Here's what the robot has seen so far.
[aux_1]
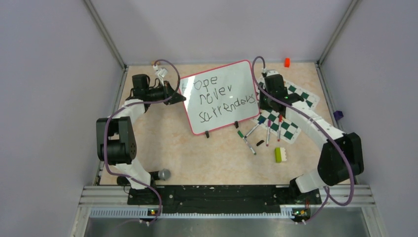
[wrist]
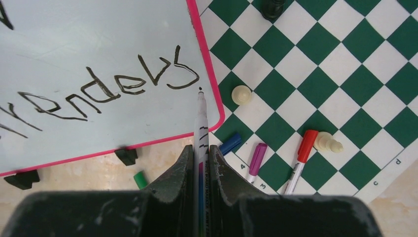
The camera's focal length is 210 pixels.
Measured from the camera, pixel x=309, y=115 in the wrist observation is 26 cm away.
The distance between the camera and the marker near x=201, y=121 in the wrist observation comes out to 15 cm.
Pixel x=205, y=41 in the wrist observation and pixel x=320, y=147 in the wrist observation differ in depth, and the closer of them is pixel x=205, y=41 in the wrist observation.
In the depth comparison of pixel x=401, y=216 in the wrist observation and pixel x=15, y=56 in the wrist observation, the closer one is pixel x=15, y=56 in the wrist observation.
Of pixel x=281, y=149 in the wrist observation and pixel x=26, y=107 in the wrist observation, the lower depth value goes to pixel x=26, y=107 in the wrist observation.
